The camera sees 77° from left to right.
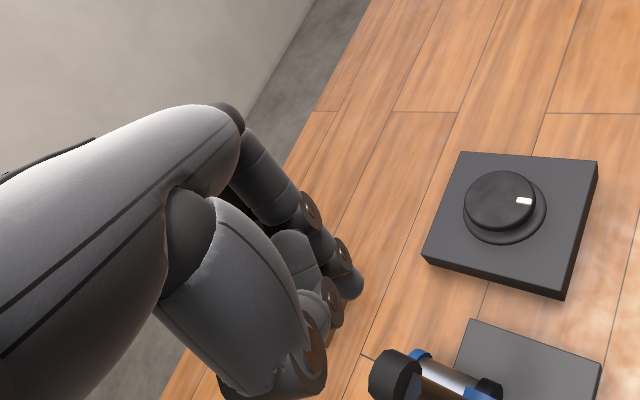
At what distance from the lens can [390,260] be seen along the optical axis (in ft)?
2.119

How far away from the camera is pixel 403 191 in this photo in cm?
69.8

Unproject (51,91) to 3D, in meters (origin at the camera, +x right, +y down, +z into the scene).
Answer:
(-1.217, -0.492, 1.826)

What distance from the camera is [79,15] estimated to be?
186.2cm

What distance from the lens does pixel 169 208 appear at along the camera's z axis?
0.083 meters

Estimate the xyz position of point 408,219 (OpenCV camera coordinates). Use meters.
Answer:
(0.146, 0.032, 0.665)

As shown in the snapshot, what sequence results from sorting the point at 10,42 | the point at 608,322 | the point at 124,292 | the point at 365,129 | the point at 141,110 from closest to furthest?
the point at 124,292, the point at 608,322, the point at 365,129, the point at 10,42, the point at 141,110

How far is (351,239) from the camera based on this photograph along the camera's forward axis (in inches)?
27.87

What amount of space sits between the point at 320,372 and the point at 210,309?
0.135 feet

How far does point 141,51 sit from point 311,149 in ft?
5.393

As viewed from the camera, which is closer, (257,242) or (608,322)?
(257,242)

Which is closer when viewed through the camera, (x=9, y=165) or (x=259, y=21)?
(x=9, y=165)

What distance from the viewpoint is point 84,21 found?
6.169 feet

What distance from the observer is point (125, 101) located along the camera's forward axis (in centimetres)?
206.8

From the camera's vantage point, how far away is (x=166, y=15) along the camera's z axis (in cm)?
215.6

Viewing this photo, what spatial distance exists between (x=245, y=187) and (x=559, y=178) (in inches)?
20.17

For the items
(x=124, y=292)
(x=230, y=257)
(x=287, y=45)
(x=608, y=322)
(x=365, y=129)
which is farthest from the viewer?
(x=287, y=45)

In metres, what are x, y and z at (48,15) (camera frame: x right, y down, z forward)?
(-1.196, -0.813, 1.775)

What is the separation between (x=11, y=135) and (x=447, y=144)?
188.3 centimetres

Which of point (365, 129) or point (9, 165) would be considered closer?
point (365, 129)

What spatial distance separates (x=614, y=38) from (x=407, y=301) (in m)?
0.519

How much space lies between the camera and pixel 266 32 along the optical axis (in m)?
2.656

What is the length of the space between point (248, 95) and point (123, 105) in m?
0.804
